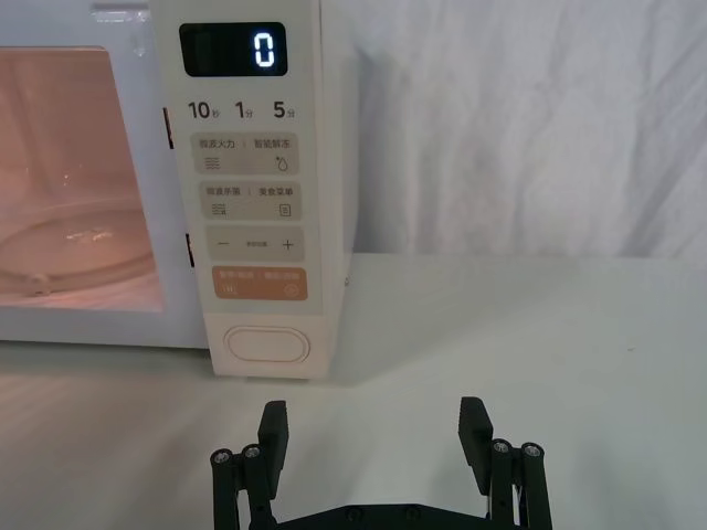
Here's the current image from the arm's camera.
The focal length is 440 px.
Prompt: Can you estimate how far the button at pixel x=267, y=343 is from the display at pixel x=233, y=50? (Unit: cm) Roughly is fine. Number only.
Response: 18

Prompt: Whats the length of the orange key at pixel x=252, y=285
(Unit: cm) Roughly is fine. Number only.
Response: 6

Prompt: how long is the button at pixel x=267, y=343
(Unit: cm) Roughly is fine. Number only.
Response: 6

